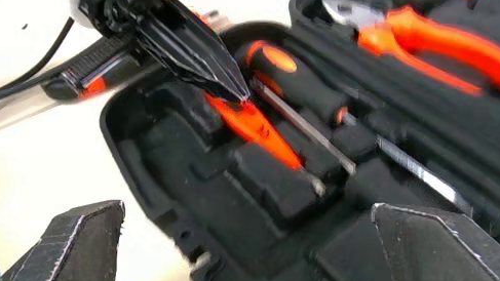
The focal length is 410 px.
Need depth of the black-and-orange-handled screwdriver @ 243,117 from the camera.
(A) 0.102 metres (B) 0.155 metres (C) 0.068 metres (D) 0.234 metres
(D)
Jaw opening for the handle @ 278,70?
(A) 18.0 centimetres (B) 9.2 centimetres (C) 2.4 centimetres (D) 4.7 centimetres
(C)
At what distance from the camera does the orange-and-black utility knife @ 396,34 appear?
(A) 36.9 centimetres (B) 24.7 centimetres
(B)
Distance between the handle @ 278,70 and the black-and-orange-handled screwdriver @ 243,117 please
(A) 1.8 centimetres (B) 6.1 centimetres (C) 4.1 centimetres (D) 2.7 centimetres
(C)
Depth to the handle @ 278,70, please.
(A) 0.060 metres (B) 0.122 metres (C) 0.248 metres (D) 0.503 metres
(C)
